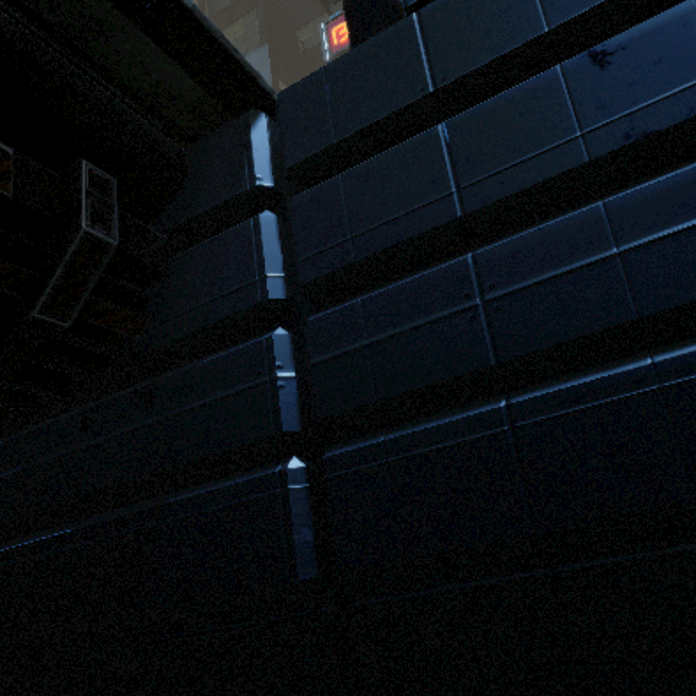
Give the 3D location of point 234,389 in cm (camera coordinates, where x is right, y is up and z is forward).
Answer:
(-75, -30, 396)

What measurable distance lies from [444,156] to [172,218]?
2322mm

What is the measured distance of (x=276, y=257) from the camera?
4.19 m

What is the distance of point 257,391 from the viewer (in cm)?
385

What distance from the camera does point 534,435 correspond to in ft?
9.11

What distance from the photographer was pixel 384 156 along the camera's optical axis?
12.6ft

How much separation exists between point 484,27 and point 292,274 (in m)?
2.02

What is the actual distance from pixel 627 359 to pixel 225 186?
323 centimetres

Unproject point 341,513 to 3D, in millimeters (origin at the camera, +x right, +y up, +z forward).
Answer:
(-30, -974, 3241)

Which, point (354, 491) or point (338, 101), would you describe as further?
point (338, 101)

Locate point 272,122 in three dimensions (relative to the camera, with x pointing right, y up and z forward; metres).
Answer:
(-0.55, 1.73, 4.78)

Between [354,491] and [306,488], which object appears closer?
[354,491]

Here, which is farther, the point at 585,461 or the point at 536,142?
the point at 536,142

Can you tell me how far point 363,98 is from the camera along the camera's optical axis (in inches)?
161

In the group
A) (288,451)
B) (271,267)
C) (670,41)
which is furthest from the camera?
(271,267)

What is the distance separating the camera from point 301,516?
3.43 meters

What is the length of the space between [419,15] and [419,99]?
2.15 ft

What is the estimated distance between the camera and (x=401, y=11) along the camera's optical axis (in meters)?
4.75

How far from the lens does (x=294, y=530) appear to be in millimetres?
3384

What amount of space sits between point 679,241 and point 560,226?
61 cm

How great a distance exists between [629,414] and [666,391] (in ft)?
0.65

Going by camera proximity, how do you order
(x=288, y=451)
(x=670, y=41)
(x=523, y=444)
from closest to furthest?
(x=523, y=444) → (x=670, y=41) → (x=288, y=451)

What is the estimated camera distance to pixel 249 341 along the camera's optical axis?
406 cm
